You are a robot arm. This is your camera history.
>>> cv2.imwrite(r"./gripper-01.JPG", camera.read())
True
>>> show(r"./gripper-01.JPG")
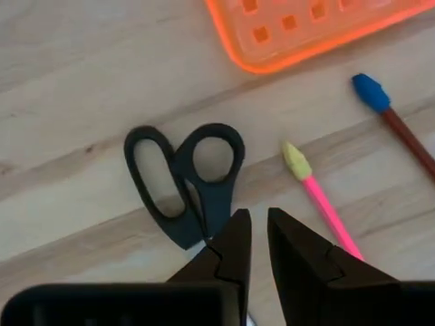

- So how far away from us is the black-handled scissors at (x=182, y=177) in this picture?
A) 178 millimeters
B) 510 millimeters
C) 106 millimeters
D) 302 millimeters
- A
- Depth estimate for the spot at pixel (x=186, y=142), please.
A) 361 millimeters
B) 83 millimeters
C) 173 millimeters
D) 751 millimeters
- C
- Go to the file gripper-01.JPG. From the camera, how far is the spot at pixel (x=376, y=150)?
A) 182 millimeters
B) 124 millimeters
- A
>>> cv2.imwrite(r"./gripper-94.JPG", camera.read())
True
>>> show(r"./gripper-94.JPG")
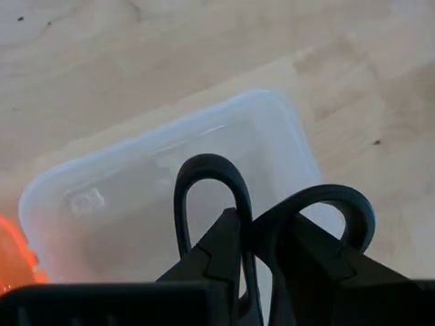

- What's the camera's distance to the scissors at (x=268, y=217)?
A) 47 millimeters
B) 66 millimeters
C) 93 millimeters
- C
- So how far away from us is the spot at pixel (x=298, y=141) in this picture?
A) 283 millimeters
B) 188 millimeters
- B
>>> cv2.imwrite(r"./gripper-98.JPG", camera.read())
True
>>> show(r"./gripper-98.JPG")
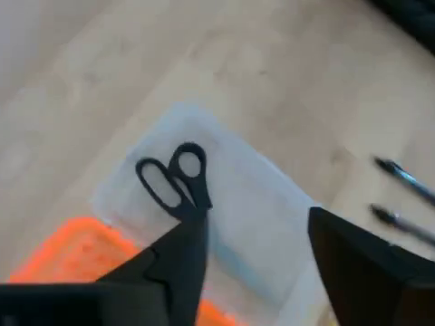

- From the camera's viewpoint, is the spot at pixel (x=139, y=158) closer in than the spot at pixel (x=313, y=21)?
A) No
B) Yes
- B
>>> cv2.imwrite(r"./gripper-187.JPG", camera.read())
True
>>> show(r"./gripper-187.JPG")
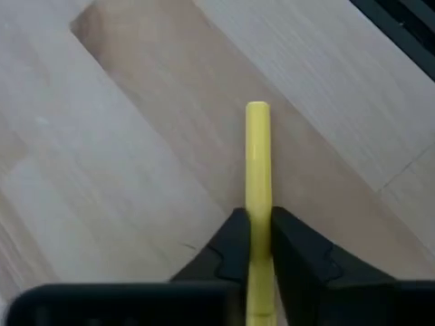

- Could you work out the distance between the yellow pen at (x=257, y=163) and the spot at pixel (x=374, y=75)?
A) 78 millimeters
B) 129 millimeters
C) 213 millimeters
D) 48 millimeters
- D
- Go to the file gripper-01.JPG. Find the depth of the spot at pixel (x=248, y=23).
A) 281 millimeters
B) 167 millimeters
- B
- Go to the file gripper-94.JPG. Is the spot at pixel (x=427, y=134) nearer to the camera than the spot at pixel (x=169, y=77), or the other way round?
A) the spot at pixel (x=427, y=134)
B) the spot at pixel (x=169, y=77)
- B
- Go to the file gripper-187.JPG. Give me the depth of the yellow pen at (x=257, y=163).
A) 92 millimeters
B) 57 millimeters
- A
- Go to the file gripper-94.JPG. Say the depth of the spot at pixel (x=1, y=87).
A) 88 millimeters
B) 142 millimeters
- B
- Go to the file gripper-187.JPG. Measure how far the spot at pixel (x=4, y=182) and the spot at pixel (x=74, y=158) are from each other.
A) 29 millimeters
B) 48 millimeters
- A
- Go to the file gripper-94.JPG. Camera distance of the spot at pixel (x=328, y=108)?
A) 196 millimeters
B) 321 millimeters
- A
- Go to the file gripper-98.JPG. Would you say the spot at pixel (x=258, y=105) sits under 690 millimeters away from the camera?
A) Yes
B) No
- A
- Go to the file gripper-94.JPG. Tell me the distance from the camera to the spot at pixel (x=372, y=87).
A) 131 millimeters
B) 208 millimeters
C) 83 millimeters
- B
